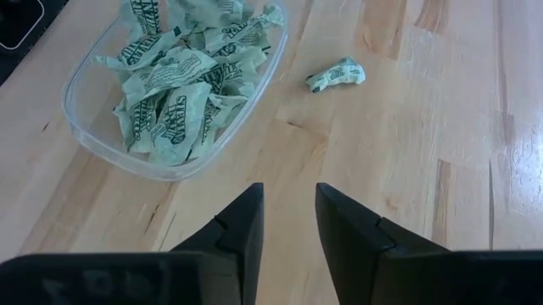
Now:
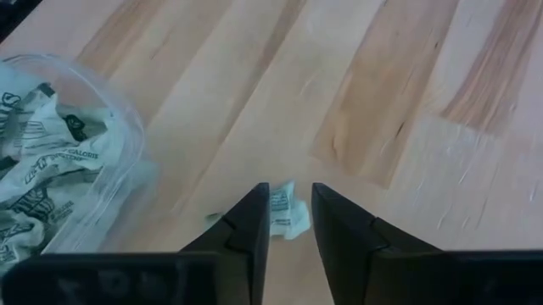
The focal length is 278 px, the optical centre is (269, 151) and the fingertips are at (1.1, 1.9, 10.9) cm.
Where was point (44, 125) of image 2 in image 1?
[234, 6]
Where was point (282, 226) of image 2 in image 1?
[355, 74]
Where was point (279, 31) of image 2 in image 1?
out of view
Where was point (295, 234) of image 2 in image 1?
[360, 80]
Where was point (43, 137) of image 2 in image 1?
[232, 13]
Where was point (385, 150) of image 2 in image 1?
[391, 42]
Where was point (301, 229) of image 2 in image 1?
[362, 78]
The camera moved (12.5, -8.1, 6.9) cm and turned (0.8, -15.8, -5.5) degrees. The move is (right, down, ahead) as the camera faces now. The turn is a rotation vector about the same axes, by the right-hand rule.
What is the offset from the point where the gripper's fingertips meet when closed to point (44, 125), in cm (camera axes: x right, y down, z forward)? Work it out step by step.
In image 1: (234, 6)
Lens distortion: small
Corrected for the turn = (234, 6) rotated by (-0.8, 15.8, 5.5) degrees = (325, 10)
Disparity in x = 325 - 44 = 281 px
Pixels from centre = 325 - 269 = 56 px
Depth = (focal length * move right - pixels from centre * move ahead) / disparity = (278 * 12.5 - 56 * 6.9) / 281 = (3475 - 386.4) / 281 = 3088.6 / 281 = 11.0 cm
Right of the camera = (x - centre x) * depth / focal length = (44 - 269) * 11.0 / 278 = -8.9 cm
Down from the camera = (y - centre y) * depth / focal length = (125 - 151) * 11.0 / 278 = -1.0 cm
From the fingertips = (right, down, depth) - fingertips = (-8.9, -1.0, 11.0) - (1.1, 1.9, 10.9) = (-10.0, -2.9, 0.1) cm
Would the fingertips close on that exact spot? no
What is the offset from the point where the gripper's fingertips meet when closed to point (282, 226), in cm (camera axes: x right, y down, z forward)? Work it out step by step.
In image 1: (355, 74)
Lens distortion: small
Corrected for the turn = (355, 74) rotated by (-0.8, 15.8, 5.5) degrees = (457, 81)
Disparity in x = 457 - 282 = 175 px
Pixels from centre = 457 - 269 = 188 px
Depth = (focal length * move right - pixels from centre * move ahead) / disparity = (278 * 12.5 - 188 * 6.9) / 175 = (3475 - 1297.2) / 175 = 2177.8 / 175 = 12.4 cm
Right of the camera = (x - centre x) * depth / focal length = (282 - 269) * 12.4 / 278 = 0.6 cm
Down from the camera = (y - centre y) * depth / focal length = (226 - 151) * 12.4 / 278 = 3.3 cm
From the fingertips = (right, down, depth) - fingertips = (0.6, 3.3, 12.4) - (1.1, 1.9, 10.9) = (-0.5, 1.4, 1.5) cm
Would the fingertips close on that exact spot? no
